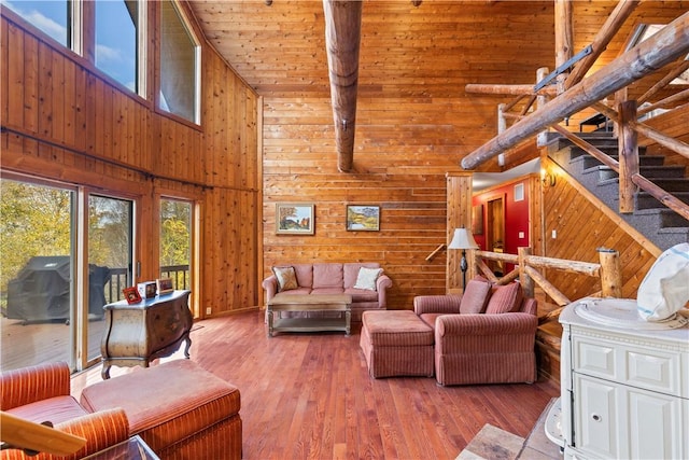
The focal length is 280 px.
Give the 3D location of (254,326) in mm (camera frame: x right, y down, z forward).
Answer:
(-1370, 1477, 4332)

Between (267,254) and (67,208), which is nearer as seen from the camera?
(67,208)

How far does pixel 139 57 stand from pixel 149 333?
3.51 m

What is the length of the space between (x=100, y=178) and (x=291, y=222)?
9.64 feet

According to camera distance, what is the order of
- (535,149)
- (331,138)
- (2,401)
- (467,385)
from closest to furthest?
(2,401), (467,385), (535,149), (331,138)

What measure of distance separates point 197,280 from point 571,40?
5.86 m

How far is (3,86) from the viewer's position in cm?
215

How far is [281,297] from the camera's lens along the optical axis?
13.3 ft

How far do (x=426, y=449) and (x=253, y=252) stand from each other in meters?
4.34

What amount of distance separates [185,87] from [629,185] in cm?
589

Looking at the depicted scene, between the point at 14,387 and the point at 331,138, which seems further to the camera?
the point at 331,138

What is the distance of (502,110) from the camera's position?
16.1ft

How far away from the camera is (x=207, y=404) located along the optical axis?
1516mm

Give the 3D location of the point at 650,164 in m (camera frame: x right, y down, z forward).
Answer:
(3.68, -0.79, 3.41)

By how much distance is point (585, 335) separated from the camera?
144cm

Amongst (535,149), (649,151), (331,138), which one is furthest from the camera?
(331,138)

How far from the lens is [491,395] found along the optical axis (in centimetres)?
240

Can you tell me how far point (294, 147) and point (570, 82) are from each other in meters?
4.18

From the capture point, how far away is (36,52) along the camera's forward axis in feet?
7.77

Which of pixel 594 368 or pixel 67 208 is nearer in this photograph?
pixel 594 368

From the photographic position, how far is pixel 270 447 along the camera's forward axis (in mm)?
1829

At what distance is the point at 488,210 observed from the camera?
782 cm

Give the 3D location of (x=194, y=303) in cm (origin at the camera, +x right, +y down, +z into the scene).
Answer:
(-243, 118, 459)
